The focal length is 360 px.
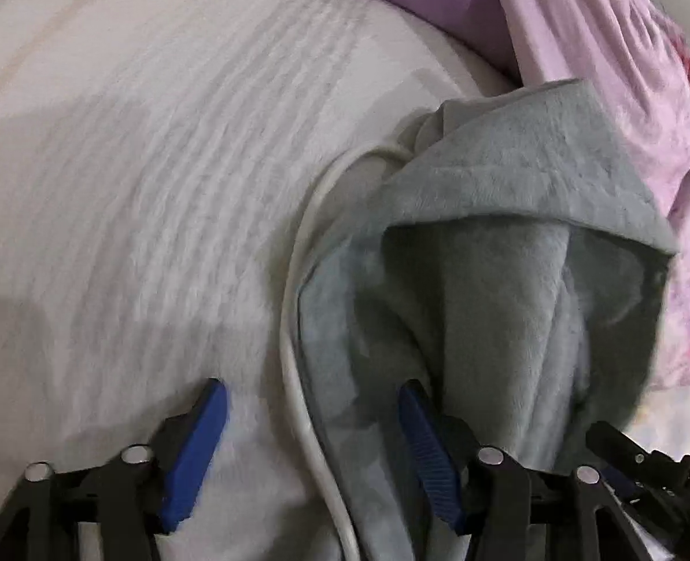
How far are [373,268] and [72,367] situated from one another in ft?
0.370

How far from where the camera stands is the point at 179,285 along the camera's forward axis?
0.376 ft

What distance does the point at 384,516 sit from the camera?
110 millimetres

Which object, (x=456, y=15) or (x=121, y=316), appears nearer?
(x=121, y=316)

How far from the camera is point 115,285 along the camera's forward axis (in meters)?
0.106

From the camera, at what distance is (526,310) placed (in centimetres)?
10.0

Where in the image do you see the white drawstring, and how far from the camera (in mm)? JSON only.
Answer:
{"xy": [287, 330], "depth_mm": 112}

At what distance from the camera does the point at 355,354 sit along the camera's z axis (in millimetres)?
120

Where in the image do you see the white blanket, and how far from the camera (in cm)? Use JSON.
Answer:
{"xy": [82, 184], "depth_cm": 10.5}

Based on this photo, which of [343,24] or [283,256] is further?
[343,24]

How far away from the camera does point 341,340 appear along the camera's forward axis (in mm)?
118

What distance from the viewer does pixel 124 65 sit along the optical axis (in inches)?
4.59

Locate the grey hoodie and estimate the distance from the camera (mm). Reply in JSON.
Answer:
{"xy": [487, 271], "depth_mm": 107}

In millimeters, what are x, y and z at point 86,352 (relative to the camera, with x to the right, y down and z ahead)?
(-89, 24, 97)

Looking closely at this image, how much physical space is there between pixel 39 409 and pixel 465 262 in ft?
0.523

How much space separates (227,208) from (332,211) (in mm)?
39

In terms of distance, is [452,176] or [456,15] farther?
[456,15]

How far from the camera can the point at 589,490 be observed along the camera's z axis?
0.057 meters

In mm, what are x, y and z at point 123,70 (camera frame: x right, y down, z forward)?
(-97, -97, 116)

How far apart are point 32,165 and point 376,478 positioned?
0.600 ft
